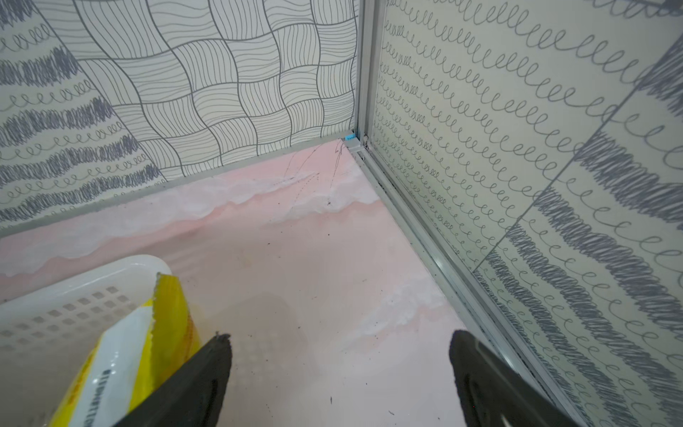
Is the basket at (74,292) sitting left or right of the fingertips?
left
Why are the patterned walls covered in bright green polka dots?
The walls do not have green polka dots; they bear dark scribbles, loops and wavy lines on a pale background.
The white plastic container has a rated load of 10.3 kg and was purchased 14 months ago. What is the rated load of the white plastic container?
10.3 kg
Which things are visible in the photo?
The photo shows a white perforated basket, a yellow and white package, a pink and white surface, patterned wall panels with metal framing, and two dark gripper fingers.
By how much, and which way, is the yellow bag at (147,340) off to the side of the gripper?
3.2in to the left
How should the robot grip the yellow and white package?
It should grip the package gently to avoid crushing it or damaging its contents.
